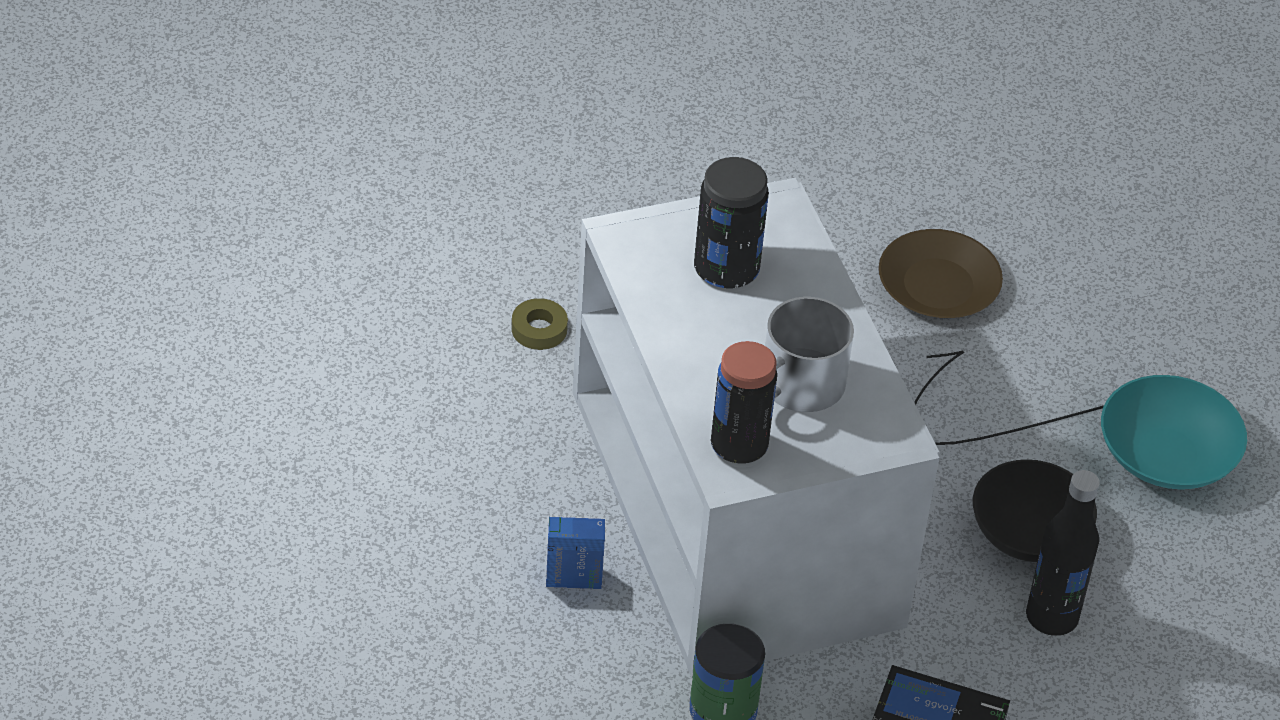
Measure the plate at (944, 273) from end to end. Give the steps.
Actual span ≈ 15.1 cm
Endpoints: (879, 273), (1001, 273)
Apparent span = 1001 − 879 = 122 px
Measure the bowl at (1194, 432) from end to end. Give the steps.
Actual span ≈ 16.6 cm
Endpoints: (1103, 432), (1246, 432)
Apparent span = 1246 − 1103 = 143 px
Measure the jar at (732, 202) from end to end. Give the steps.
Actual span ≈ 14.8 cm
Endpoints: (725, 287), (737, 157)
Apparent span = √((737 − 725)² + (287 − 157)²) = 131 px
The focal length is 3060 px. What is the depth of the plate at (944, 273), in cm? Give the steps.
Distance from the camera = focal length × actual span / apparent span = 3060 × 15.1 / 122 = 378.7 cm
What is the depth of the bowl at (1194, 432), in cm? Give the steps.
Distance from the camera = focal length × actual span / apparent span = 3060 × 16.6 / 143 = 355.2 cm
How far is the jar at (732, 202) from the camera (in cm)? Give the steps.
Distance from the camera = focal length × actual span / apparent span = 3060 × 14.8 / 131 = 345.7 cm
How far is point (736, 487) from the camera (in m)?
3.148
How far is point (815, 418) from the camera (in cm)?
321.8
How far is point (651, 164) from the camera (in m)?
3.884
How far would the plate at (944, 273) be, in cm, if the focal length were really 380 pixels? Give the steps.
Distance from the camera = focal length × actual span / apparent span = 380 × 15.1 / 122 = 47.0 cm
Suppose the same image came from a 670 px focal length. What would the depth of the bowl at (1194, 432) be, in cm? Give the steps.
Distance from the camera = focal length × actual span / apparent span = 670 × 16.6 / 143 = 77.8 cm
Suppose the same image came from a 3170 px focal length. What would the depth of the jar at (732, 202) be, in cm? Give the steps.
Distance from the camera = focal length × actual span / apparent span = 3170 × 14.8 / 131 = 358.1 cm
